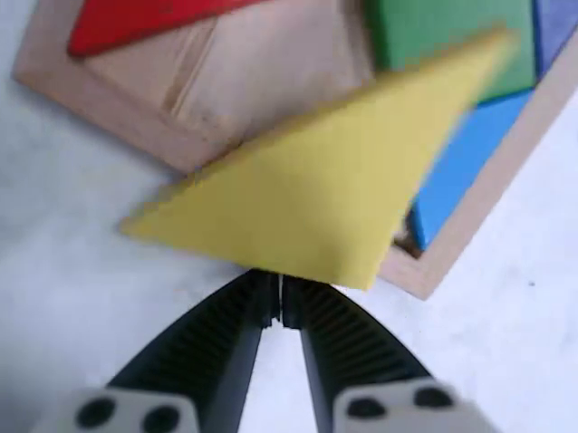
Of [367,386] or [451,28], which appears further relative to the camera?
[451,28]

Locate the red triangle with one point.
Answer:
[136,21]

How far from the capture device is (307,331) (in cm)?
10.0

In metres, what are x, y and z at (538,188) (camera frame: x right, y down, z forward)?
(0.075, -0.008, 0.124)

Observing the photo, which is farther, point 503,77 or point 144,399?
point 503,77

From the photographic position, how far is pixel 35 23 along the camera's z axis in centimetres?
10.3

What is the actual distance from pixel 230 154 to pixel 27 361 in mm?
102

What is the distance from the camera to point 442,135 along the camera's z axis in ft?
0.342

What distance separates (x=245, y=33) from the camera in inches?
4.32

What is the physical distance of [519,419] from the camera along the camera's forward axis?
152 millimetres

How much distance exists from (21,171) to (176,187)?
0.150ft

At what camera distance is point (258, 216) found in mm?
115

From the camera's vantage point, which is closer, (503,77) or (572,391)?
(503,77)

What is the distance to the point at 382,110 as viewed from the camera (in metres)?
0.101

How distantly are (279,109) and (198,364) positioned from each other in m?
0.070

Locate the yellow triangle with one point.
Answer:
(316,199)

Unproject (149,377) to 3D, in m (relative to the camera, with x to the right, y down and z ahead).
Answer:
(-0.028, 0.033, 0.084)

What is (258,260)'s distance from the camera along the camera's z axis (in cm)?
12.1

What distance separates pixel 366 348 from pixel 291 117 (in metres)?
0.065
